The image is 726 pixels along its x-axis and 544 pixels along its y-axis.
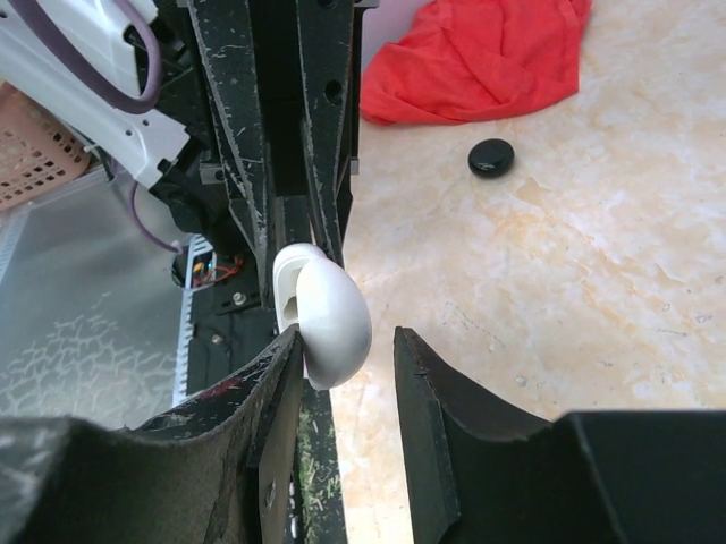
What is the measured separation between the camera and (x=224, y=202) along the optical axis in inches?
17.99

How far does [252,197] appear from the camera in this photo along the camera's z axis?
0.168 m

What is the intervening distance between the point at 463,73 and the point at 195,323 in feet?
1.433

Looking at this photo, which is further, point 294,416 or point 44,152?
point 44,152

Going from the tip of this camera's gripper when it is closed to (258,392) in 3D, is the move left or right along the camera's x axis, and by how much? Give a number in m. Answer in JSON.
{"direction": "left", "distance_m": 0.017}

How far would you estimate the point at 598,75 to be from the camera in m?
0.513

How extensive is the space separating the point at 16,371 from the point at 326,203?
596 millimetres

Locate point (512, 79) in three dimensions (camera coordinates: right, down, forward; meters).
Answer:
(0.175, -0.230, 0.517)

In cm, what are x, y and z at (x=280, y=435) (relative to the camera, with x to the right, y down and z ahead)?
(-1.8, 3.6, 9.9)

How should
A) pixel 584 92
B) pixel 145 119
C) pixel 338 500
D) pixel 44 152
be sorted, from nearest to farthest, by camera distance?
pixel 338 500 < pixel 145 119 < pixel 584 92 < pixel 44 152

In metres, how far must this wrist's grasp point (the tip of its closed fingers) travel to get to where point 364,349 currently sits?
0.007

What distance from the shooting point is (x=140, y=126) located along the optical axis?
38.7 centimetres

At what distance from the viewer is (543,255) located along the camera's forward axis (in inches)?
16.27

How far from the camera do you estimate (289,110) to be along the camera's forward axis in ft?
0.643

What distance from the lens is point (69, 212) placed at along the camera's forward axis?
0.728m

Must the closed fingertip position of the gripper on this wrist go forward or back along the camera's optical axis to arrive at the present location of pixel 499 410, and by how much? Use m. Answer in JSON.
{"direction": "back", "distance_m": 0.070}

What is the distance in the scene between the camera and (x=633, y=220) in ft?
1.320

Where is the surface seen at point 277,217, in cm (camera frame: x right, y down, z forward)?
(-3.4, -2.3, 17.7)

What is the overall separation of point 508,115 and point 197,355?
44.5 cm

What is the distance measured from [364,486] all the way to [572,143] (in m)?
0.400

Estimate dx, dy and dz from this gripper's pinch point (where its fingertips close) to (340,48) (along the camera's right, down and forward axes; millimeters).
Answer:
(-5, -106, 17)

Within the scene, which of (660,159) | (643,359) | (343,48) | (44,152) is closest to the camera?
(343,48)

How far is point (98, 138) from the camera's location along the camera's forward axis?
1.305 ft

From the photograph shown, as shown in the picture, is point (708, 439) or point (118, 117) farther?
point (118, 117)

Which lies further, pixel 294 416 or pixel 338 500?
pixel 338 500

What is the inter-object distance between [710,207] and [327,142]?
1.259 ft

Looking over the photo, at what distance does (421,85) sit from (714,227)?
0.352m
